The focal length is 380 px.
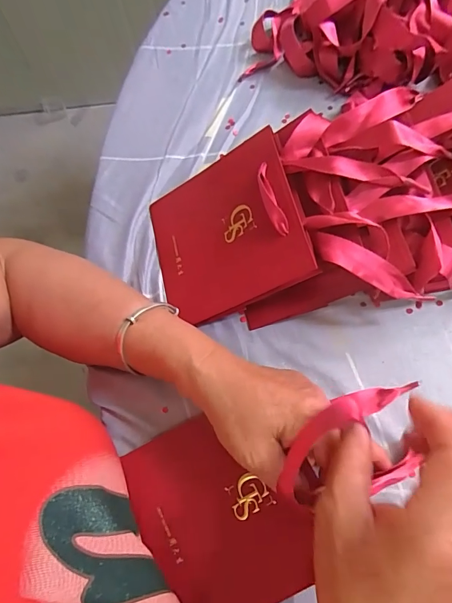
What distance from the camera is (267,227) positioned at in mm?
311

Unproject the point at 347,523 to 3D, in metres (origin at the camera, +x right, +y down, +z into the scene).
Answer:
(0.059, 0.108, 0.177)

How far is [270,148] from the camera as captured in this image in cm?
33.1

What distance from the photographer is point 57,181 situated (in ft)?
5.802

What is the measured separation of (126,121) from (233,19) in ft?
0.646

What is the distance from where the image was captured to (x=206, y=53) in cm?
48.3

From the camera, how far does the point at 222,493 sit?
0.273m

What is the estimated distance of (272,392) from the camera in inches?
9.47

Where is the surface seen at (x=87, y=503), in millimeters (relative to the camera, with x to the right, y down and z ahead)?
(-88, 128, 230)

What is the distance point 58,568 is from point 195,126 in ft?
1.357

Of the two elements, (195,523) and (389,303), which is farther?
(389,303)

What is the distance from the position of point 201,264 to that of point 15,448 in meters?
0.202

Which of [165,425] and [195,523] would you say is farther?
[165,425]

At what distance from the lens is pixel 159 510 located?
0.906 feet

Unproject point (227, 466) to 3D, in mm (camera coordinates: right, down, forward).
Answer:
(1, 125, 278)

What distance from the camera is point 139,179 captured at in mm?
412

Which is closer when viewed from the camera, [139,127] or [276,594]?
[276,594]

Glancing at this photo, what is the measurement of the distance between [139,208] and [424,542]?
1.167ft

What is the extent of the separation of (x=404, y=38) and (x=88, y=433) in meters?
0.460

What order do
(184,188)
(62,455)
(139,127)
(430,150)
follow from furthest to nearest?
1. (139,127)
2. (184,188)
3. (430,150)
4. (62,455)

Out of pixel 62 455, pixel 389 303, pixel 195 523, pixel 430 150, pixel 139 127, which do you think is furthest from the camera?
pixel 139 127

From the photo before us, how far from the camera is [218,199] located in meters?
0.349

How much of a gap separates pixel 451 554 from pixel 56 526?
200 mm
